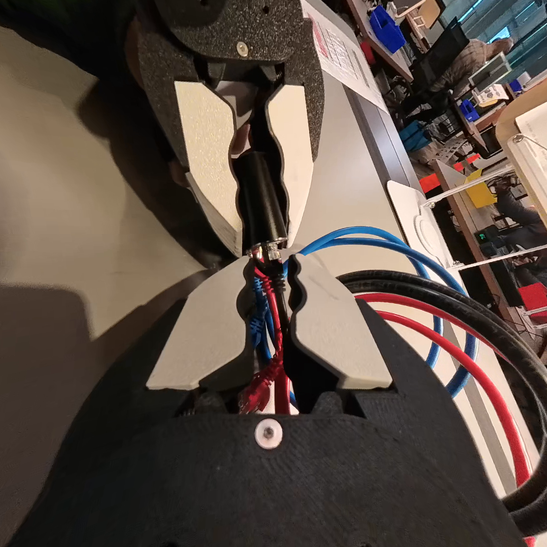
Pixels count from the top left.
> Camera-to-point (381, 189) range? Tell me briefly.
Roughly 16.1 in from the viewpoint.
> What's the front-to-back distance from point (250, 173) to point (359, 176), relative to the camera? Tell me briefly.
By about 9.7 in.
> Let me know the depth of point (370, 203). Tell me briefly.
Roughly 14.5 in.
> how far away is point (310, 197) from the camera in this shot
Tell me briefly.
11.2 in, roughly.
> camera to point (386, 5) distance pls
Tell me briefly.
Close to 76.6 in.
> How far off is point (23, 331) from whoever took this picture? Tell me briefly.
4.5 in or so.
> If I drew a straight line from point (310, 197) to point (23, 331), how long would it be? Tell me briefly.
Around 10.6 in.
